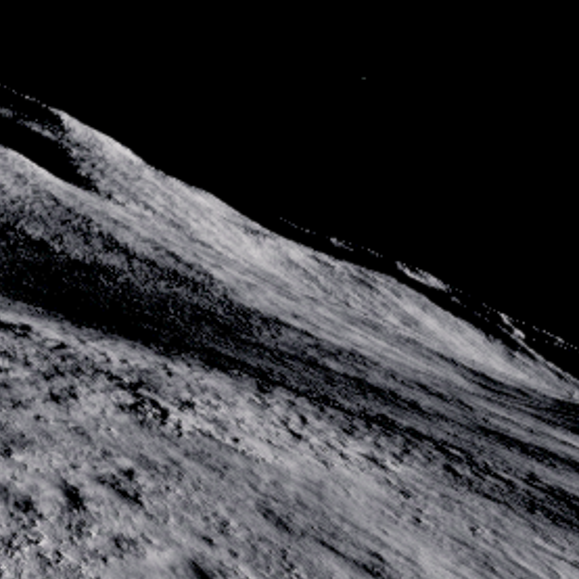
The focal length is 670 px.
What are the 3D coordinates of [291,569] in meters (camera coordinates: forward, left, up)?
(9.34, 0.00, -3.94)

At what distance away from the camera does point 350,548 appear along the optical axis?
11.7 metres

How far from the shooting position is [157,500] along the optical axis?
394 inches

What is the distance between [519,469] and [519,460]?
3599 mm

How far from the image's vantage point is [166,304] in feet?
225

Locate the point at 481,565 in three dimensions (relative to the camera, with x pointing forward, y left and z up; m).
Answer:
(14.73, -4.10, -6.00)

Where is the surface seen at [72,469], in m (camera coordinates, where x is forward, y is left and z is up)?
(9.84, 3.30, -2.73)

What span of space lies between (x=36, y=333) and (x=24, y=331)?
3.06 ft

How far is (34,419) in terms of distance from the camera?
1194 cm

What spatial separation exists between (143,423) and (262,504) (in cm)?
453

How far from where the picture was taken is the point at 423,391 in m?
64.6

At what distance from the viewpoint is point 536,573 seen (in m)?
16.1

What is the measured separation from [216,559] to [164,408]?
10.6m

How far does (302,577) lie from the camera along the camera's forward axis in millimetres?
9166

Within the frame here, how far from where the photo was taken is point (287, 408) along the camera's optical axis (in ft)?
100

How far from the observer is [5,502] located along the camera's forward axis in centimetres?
755

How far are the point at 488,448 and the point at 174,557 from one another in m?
35.8

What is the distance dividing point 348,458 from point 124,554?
15799 mm
